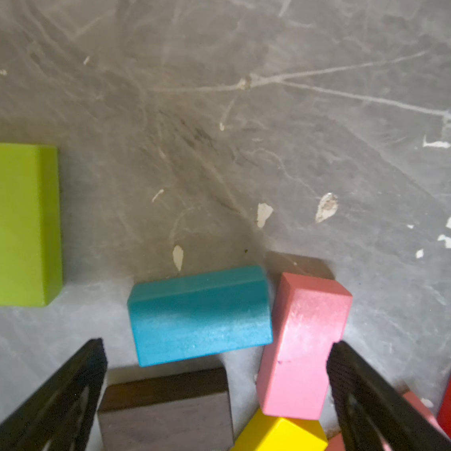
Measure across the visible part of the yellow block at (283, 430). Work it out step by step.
Physical size ≈ 4.0 cm
Endpoints: (243, 430), (323, 430)
Size in pixels = 323 - 243 = 80 px
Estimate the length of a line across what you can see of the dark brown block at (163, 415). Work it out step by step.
Physical size ≈ 5.9 cm
Endpoints: (100, 425), (230, 406)
Size in pixels = √((230 - 100)² + (425 - 406)²) = 131 px
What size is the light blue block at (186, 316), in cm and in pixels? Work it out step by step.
Physical size ≈ 5.9 cm
Endpoints: (131, 326), (269, 303)
Size in pixels = √((269 - 131)² + (326 - 303)²) = 140 px
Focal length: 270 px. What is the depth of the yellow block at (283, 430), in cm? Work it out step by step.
Depth = focal length × physical size / size in pixels = 270 × 4.0 / 80 = 13.5 cm
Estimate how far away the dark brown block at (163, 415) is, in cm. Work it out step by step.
Depth = focal length × physical size / size in pixels = 270 × 5.9 / 131 = 12.2 cm
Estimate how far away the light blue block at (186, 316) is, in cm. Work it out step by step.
Depth = focal length × physical size / size in pixels = 270 × 5.9 / 140 = 11.4 cm
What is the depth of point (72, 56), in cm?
10.7
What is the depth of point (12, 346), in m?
0.126
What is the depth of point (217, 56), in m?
0.111
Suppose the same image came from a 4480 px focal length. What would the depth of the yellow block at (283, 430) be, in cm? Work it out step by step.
Depth = focal length × physical size / size in pixels = 4480 × 4.0 / 80 = 224.0 cm
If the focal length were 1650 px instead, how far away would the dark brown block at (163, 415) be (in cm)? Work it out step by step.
Depth = focal length × physical size / size in pixels = 1650 × 5.9 / 131 = 74.3 cm
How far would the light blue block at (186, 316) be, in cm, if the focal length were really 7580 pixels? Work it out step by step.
Depth = focal length × physical size / size in pixels = 7580 × 5.9 / 140 = 319.4 cm
